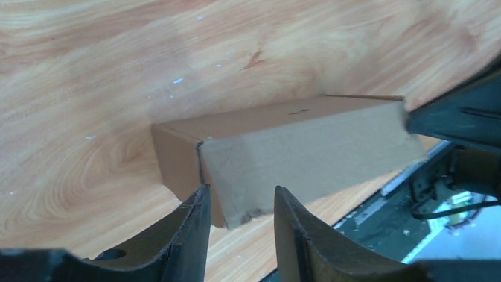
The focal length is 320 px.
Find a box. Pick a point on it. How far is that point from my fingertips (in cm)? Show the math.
Where the fingertips would meet: at (241, 191), depth ≈ 14.9 cm
Box: at (318, 143), depth ≈ 20.8 cm
Forward = object depth - fingertip depth = 20.8 - 14.9 = 5.9 cm
Right of the fingertips ≈ 4.9 cm
Down from the fingertips ≈ -2.4 cm
Total distance = √(forward² + right² + down²) = √(5.9² + 4.9² + (-2.4)²) = 8.0 cm
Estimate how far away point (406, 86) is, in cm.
39.8
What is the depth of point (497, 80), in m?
0.215
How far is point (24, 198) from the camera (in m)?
0.217
